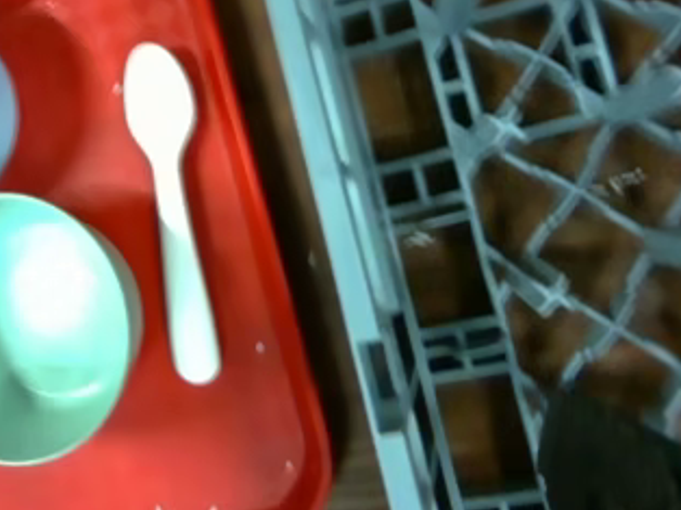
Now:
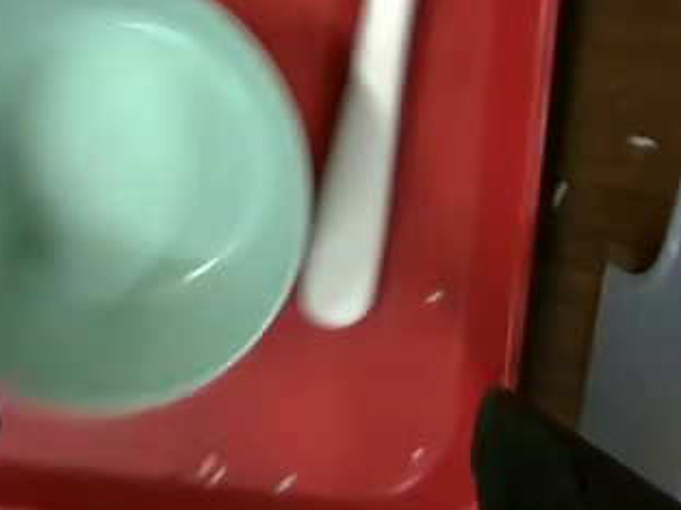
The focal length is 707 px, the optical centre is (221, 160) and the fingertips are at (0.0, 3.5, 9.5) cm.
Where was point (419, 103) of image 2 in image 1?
[209, 228]
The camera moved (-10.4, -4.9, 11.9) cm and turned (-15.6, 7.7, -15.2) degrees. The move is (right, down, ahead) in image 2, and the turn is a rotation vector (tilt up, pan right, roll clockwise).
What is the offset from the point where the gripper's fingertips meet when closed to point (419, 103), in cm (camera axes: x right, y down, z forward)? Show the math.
In image 1: (209, 228)
Lens distortion: small
With the camera's turn undone = (209, 228) rotated by (15.6, -7.7, 15.2) degrees = (121, 17)
Disparity in x = 121 - 419 = -298 px
Pixels from centre = 121 - 221 = -100 px
Depth = (focal length · move right - pixels from centre · move ahead) / disparity = (707 · (-10.4) - (-100) · 11.9) / (-298) = (-7352.8 - (-1190)) / (-298) = -6162.8 / (-298) = 20.7 cm
Right of the camera = (x - centre x) · depth / focal length = (419 - 221) · 20.7 / 707 = 5.8 cm
Down from the camera = (y - centre y) · depth / focal length = (103 - 160) · 20.7 / 707 = -1.7 cm
Offset = (right, down, depth) - fingertips = (5.8, -1.7, 20.7) - (0.0, 3.5, 9.5) = (5.8, -5.2, 11.2) cm
Between the fingers? no
